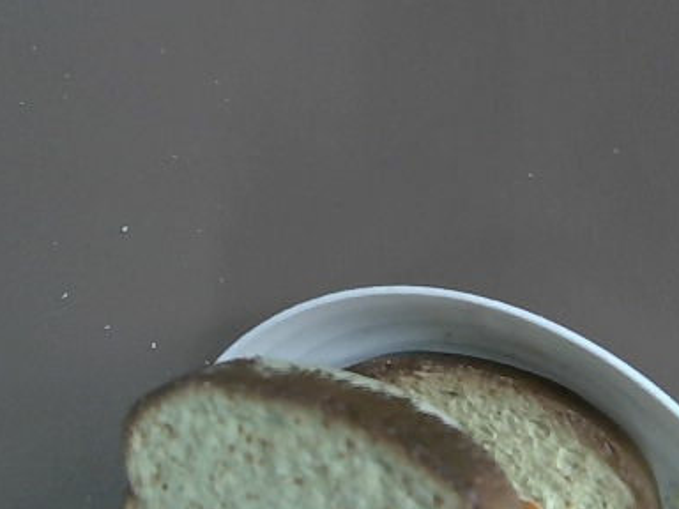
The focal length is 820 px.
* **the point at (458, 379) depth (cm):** 22.2
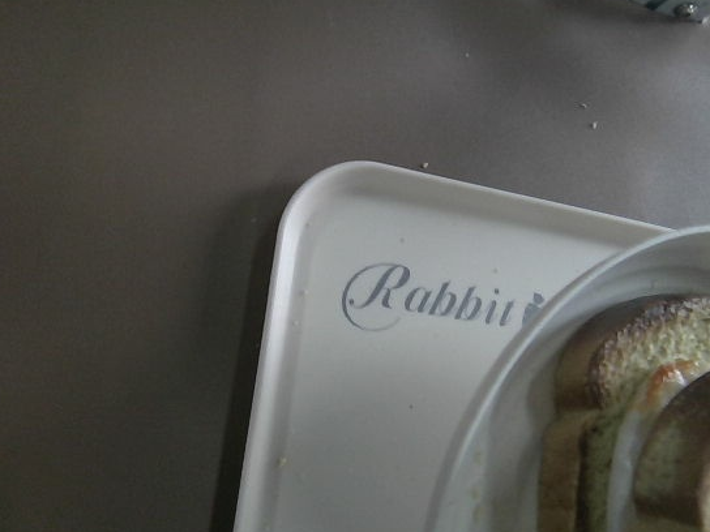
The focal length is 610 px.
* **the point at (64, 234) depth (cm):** 21.5
